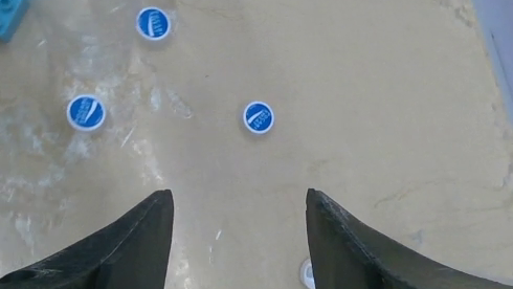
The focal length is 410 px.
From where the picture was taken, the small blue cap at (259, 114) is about 37.5 cm away.
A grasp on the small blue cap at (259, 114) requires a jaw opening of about 2.8 cm.
